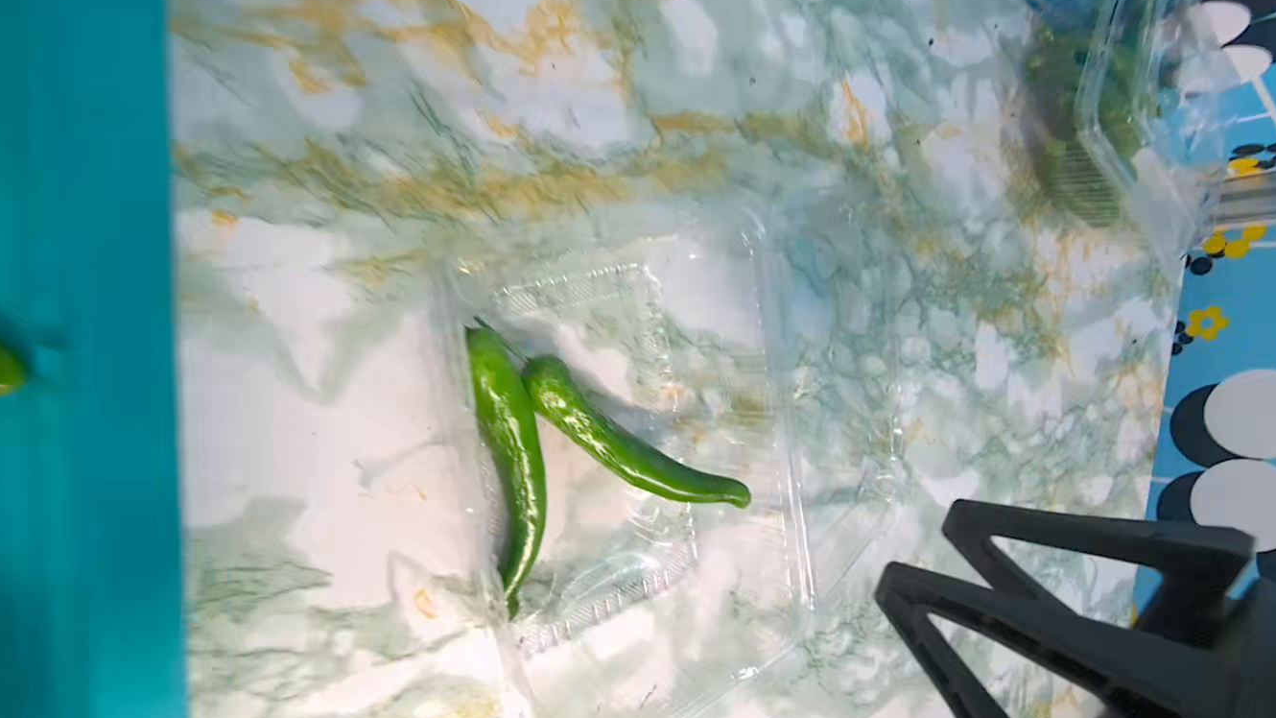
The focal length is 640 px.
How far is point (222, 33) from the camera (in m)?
0.198
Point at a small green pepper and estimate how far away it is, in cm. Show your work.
Location: (627, 456)
Opposite edges: (524, 374), (714, 502)
Size in the image = √((714 − 524)² + (502 − 374)²) = 229 px
Physical size ≈ 10.2 cm
Depth = focal length × physical size ÷ size in the image = 640 × 10.2 ÷ 229 = 28.5 cm
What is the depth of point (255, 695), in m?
0.215
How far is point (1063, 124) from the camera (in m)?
0.423
